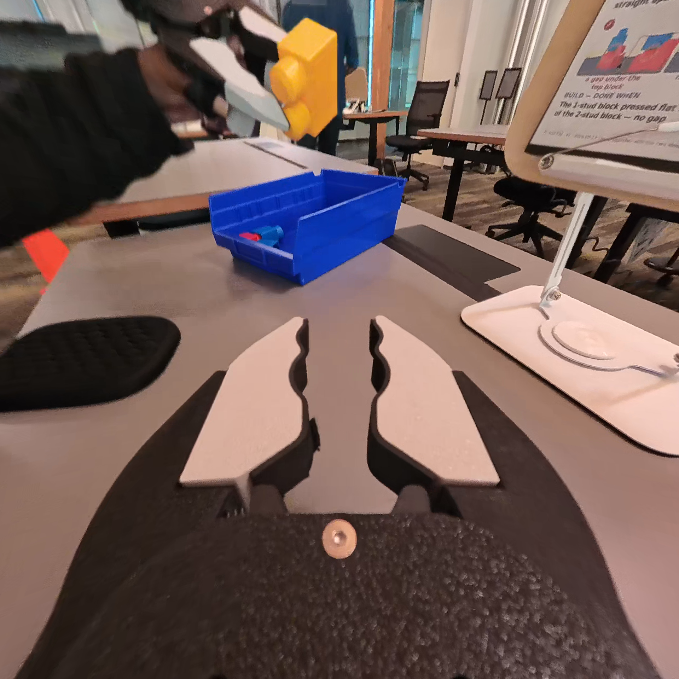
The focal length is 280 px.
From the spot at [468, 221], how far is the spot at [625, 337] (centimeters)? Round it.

287

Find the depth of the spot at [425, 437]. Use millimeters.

72

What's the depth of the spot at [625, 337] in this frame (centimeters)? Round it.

32

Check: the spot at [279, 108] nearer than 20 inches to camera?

yes

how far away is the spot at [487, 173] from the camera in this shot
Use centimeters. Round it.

446

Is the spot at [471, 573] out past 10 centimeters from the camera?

no

